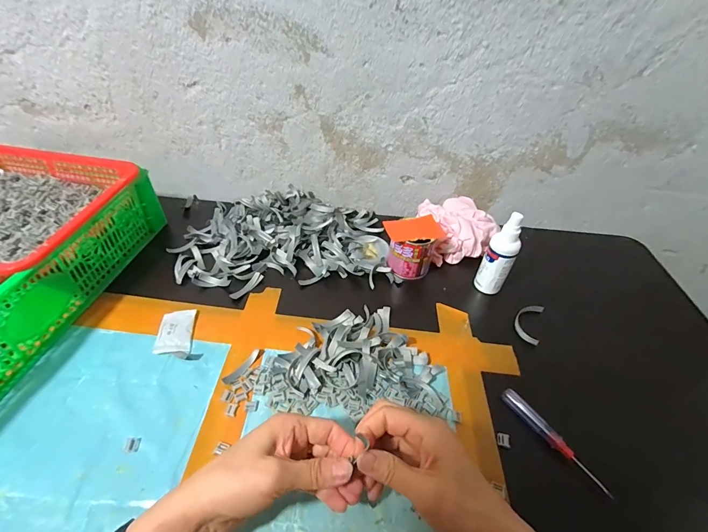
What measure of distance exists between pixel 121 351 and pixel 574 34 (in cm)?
69.2

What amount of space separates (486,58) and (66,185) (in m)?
0.637

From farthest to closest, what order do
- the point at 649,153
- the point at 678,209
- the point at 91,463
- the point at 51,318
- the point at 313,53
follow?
the point at 678,209 → the point at 649,153 → the point at 313,53 → the point at 51,318 → the point at 91,463

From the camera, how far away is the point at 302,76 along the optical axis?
510 mm

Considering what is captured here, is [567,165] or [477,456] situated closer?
[477,456]

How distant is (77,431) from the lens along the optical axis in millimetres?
348

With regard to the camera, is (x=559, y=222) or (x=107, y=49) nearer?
(x=107, y=49)

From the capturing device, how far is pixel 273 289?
1.640 feet

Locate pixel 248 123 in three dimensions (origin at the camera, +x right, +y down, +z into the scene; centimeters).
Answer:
(-17.1, -23.1, 56.2)

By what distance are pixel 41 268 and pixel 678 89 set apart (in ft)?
2.788

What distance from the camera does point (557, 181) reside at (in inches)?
23.23

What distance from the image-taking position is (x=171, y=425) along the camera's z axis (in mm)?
354

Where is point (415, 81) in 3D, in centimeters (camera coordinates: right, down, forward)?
(8.9, -26.7, 50.3)

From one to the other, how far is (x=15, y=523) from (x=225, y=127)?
527mm

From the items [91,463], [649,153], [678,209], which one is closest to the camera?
[91,463]

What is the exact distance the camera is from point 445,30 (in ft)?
1.509

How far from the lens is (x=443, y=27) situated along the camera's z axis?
45.8 cm

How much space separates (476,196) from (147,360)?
55.5cm

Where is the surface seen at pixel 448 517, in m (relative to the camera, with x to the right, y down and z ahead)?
(0.066, 0.175, 0.243)

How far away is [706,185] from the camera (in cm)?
58.2

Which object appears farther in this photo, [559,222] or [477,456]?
[559,222]

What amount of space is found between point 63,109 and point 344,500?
703 mm

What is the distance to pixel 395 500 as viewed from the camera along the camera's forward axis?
0.319 meters
